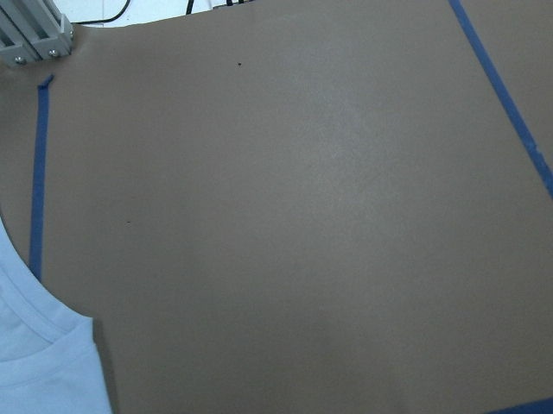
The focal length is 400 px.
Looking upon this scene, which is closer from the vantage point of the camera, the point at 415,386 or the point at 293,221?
the point at 415,386

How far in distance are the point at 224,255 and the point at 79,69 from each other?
0.243 meters

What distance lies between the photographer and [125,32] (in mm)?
401

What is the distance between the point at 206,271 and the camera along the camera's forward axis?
11.61 inches

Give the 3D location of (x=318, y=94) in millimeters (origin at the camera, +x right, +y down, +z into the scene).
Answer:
(36, -99, 353)

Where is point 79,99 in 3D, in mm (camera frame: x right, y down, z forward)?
(-183, -99, 371)

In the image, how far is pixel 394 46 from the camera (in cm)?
37.0

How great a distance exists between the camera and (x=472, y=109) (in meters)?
0.335

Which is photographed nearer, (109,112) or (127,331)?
(127,331)

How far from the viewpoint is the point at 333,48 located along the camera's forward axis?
1.225 feet

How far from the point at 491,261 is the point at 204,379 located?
214 mm

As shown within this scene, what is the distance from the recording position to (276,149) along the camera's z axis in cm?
33.3

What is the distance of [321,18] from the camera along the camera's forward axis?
390 millimetres

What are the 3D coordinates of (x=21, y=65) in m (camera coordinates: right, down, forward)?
(-0.251, -0.137, 0.389)

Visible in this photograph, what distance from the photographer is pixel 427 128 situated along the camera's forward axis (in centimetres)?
33.1

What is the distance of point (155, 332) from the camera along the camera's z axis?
0.280 meters

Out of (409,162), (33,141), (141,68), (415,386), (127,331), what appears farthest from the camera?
(141,68)

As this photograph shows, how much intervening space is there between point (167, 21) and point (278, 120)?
0.554ft

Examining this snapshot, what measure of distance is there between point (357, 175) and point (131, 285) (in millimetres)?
192

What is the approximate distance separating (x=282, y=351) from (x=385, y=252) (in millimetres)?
102

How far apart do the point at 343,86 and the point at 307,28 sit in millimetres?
79

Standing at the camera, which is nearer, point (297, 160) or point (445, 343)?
point (445, 343)

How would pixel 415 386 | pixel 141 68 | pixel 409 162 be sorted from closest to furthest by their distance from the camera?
pixel 415 386
pixel 409 162
pixel 141 68
